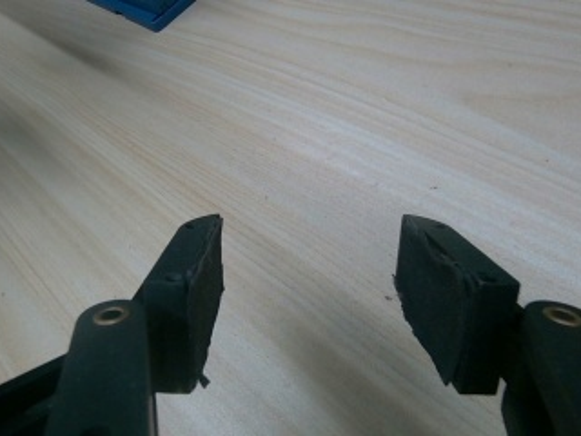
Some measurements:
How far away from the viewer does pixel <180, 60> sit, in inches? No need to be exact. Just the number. 9
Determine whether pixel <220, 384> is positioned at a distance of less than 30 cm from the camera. Yes.
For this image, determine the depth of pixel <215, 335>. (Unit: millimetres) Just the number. 135
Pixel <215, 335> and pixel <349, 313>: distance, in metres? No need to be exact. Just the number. 0.05
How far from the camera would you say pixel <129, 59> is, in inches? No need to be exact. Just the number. 9
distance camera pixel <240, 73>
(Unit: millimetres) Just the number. 200
